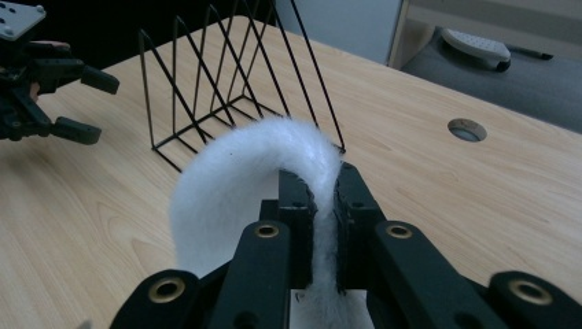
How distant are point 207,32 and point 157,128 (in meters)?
0.321

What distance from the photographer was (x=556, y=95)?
147.0 cm

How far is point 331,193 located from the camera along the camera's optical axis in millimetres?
92

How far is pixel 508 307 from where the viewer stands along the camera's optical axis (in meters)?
0.051

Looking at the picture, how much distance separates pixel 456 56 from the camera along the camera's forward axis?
1.747 m

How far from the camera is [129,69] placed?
1.743ft

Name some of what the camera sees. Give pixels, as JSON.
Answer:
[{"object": "white hat", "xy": [240, 180]}]

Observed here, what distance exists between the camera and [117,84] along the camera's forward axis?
0.376 m

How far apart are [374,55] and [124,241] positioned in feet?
5.058

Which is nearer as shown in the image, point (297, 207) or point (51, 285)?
point (297, 207)

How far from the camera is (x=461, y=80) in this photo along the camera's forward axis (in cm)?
158.1

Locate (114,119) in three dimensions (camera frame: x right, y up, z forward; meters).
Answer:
(-0.256, 0.064, 0.432)

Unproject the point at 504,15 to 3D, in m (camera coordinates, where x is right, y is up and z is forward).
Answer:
(0.814, 0.566, 1.126)

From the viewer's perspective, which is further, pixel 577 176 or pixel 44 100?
pixel 44 100

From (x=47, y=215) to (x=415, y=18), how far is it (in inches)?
58.75

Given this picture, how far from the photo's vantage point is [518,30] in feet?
3.699

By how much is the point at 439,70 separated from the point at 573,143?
4.710 ft

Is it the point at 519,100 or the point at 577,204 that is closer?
the point at 577,204
